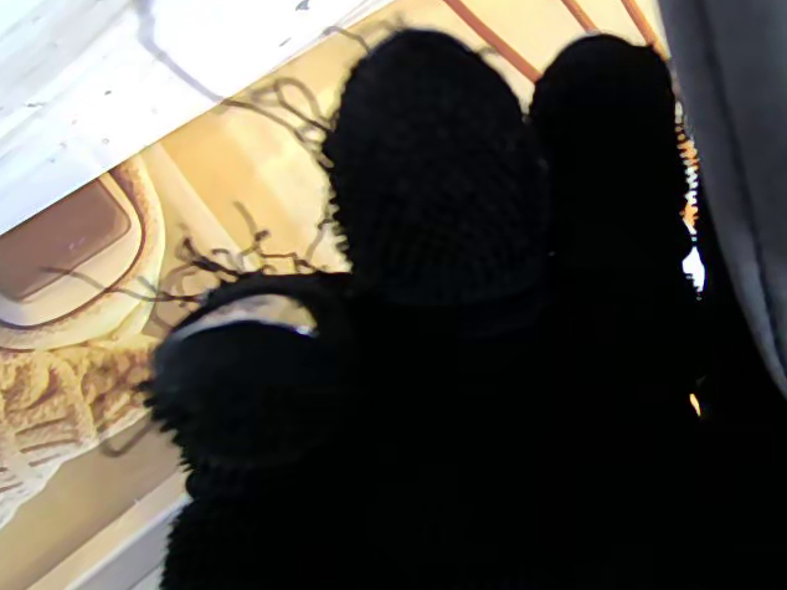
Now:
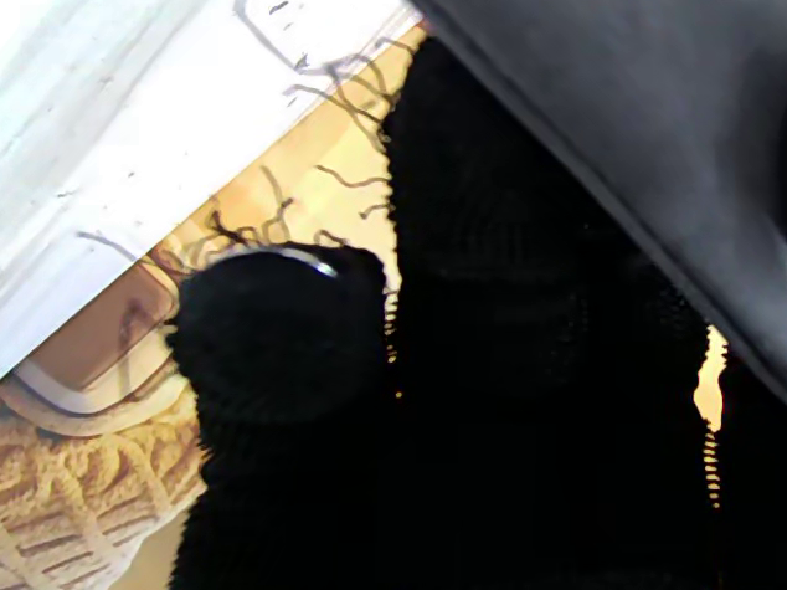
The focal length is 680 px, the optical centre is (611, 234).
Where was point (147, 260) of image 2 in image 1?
[108, 177]
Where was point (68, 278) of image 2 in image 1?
[23, 186]
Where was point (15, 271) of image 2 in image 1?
out of view
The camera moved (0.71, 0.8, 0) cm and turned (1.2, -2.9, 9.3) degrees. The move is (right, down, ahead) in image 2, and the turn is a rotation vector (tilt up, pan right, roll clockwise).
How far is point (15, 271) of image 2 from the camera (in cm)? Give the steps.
Match in image 1: out of view, so can't triangulate
Depth ≈ 32.1 cm
